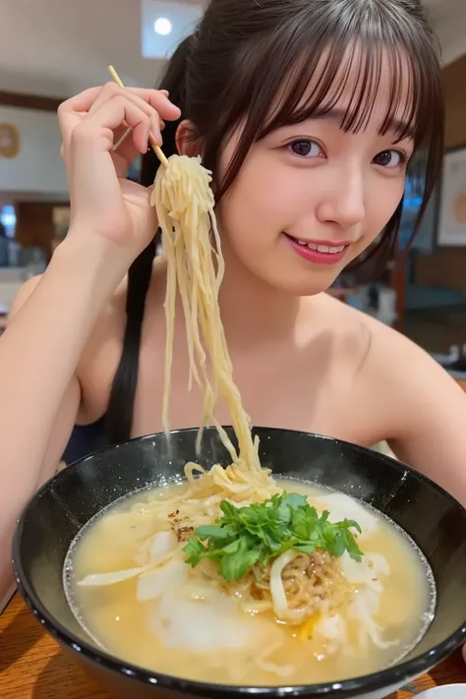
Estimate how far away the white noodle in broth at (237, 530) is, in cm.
27.2
